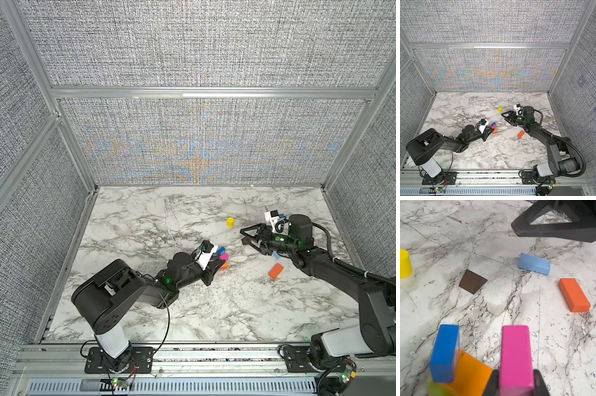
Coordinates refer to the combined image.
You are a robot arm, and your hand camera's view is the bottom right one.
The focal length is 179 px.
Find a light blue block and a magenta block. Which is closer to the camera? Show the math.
Light blue block: at (534, 264), depth ≈ 33.0 cm
Magenta block: at (515, 363), depth ≈ 8.3 cm
Depths: 8.3 < 33.0
Closer to the camera: magenta block
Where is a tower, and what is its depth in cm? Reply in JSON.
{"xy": [464, 379], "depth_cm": 14.4}
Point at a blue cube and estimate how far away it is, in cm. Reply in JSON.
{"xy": [444, 357], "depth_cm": 12.5}
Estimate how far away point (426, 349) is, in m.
0.199
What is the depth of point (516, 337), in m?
0.093
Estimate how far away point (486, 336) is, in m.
0.224
